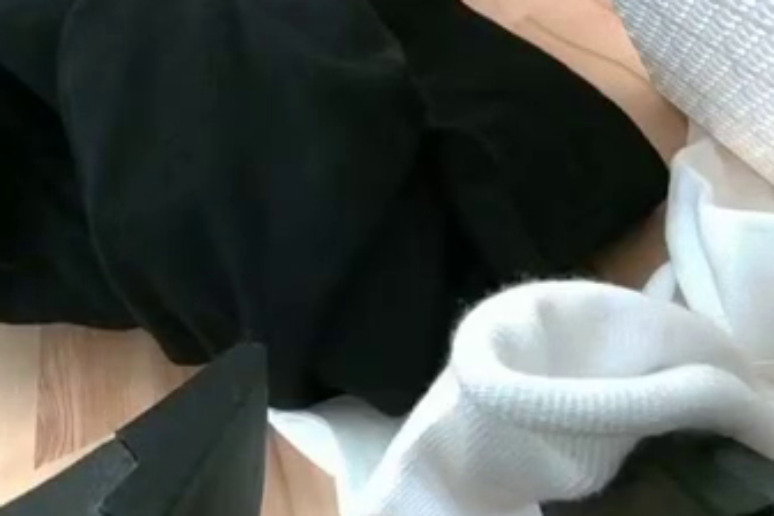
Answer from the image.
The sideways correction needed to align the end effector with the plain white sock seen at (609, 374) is 19 mm right.
